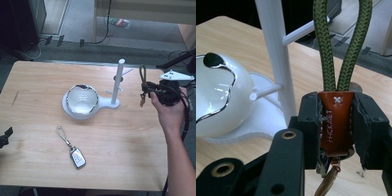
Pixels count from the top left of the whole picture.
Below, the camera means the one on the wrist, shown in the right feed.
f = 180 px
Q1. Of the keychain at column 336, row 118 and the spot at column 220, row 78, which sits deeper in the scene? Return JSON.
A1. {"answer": "spot at column 220, row 78"}

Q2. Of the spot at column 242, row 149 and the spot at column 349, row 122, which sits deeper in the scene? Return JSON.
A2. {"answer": "spot at column 242, row 149"}

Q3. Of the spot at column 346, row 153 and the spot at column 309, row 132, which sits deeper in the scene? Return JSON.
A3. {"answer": "spot at column 346, row 153"}

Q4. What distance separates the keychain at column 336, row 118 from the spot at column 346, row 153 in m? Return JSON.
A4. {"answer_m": 0.022}

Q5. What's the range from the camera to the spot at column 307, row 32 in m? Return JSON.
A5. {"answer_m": 0.152}

